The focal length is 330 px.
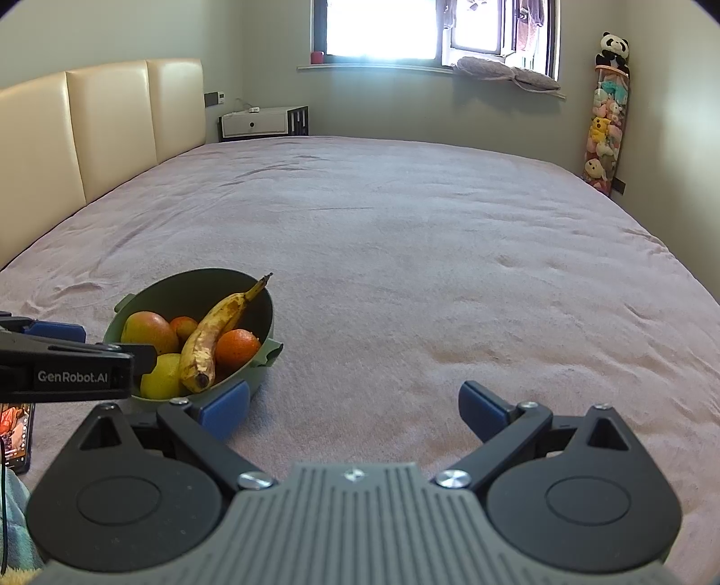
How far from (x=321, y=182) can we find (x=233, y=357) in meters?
0.731

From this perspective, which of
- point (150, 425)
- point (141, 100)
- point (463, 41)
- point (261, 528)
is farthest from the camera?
point (463, 41)

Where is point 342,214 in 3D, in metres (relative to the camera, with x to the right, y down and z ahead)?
(-0.029, -0.192, 0.713)

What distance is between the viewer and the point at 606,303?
0.456 metres

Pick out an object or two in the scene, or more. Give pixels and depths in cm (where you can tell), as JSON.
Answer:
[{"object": "phone", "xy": [16, 430]}, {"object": "white nightstand", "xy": [263, 122], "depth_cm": 178.2}, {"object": "green bowl", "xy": [261, 311], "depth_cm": 35.0}, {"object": "spotted banana", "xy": [212, 333], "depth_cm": 31.1}]

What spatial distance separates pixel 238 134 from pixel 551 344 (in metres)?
2.068

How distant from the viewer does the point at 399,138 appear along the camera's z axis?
6.880 feet

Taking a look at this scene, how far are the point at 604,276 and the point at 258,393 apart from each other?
62.8cm

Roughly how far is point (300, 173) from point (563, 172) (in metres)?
1.167

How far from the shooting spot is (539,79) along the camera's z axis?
160.9cm

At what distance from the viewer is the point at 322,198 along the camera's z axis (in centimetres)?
79.4

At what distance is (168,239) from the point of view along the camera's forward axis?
63.0cm

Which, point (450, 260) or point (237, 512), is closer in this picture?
point (237, 512)

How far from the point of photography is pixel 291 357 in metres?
0.377

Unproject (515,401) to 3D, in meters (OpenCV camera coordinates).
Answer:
(0.168, 0.103, 0.317)

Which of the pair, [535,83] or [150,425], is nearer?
[150,425]

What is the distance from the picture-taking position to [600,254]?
0.604m

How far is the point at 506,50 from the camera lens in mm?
2244
